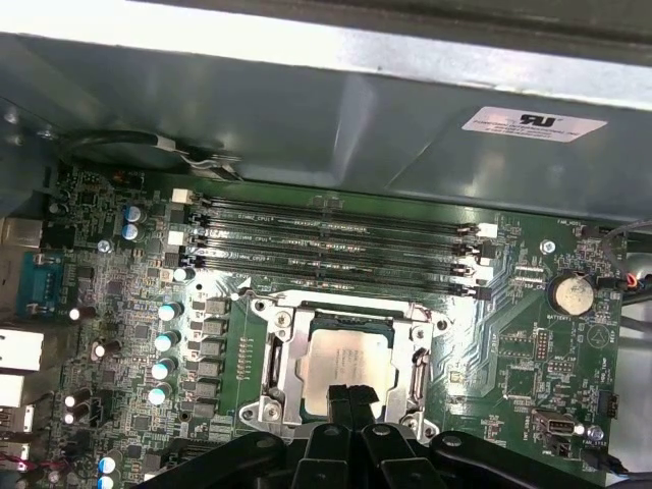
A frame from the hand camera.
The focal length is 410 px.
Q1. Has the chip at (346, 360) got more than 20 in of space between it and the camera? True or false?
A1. False.

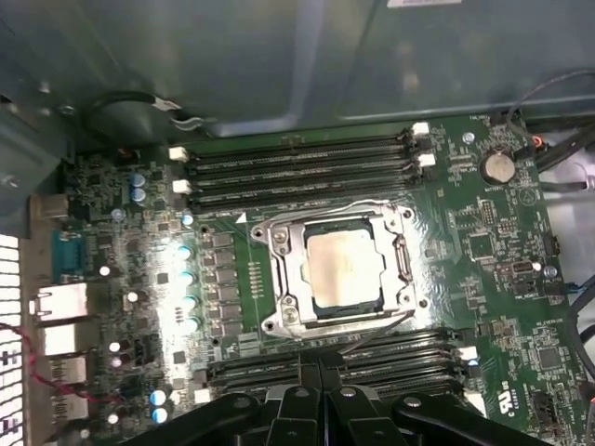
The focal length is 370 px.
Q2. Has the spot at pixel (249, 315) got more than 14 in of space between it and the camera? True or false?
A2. False.

